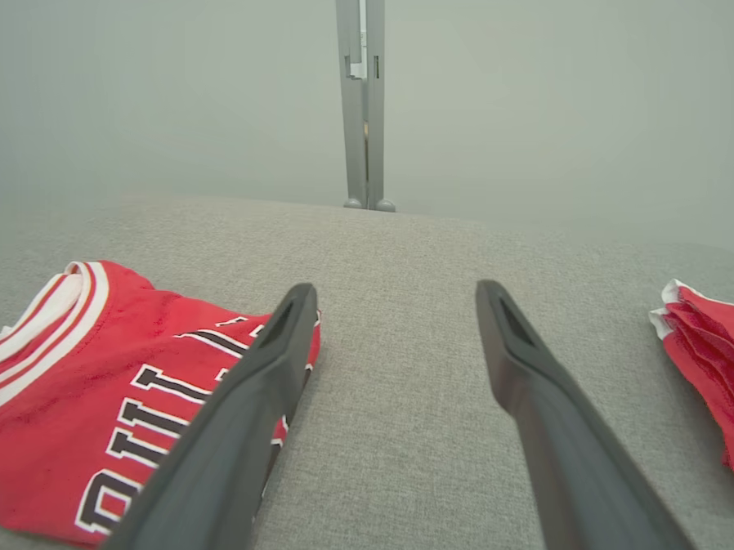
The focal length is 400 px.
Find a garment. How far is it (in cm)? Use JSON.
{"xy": [31, 425], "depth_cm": 20.8}
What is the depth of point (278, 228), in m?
0.447
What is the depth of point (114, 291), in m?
0.284
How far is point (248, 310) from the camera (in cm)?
32.5
